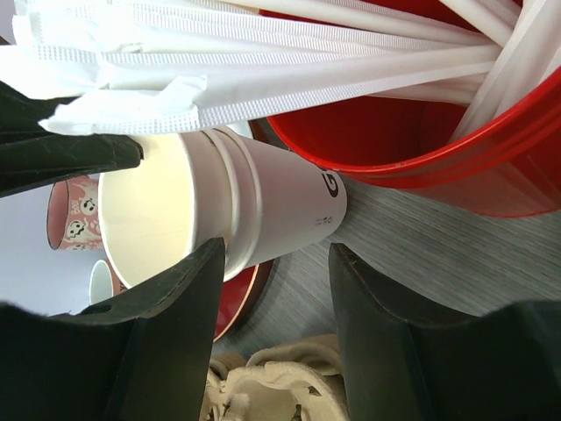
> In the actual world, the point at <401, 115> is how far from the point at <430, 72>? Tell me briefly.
~3.9 inches
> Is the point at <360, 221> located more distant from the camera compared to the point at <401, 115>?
yes
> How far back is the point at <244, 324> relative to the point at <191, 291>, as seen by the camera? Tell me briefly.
Roughly 9.5 inches.
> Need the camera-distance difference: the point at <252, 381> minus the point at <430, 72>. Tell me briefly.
Around 4.3 inches deeper.
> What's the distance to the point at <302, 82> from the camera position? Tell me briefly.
About 3.5 inches.
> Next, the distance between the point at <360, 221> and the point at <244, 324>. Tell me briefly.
Somewhere around 6.4 inches.
